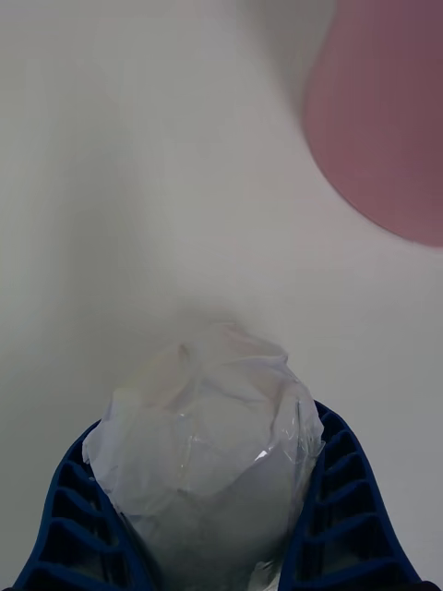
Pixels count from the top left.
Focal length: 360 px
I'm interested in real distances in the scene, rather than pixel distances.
<question>What is the direct line distance between pixel <49, 108> and pixel <238, 255>?</question>
<answer>13.2 cm</answer>
<question>What's the depth to pixel <217, 240>?</question>
<answer>18.2 cm</answer>
<question>How far off is pixel <29, 68> from whoever took this picture?</question>
<answer>20.1 cm</answer>
<question>Quick one: depth of pixel <99, 37>?</question>
<answer>20.9 cm</answer>
<question>Please report the distance between the lens and pixel <77, 277>.</question>
<answer>17.3 cm</answer>
<question>Where along the depth axis is pixel <238, 255>, counting from the camera?</question>
<answer>18.1 cm</answer>
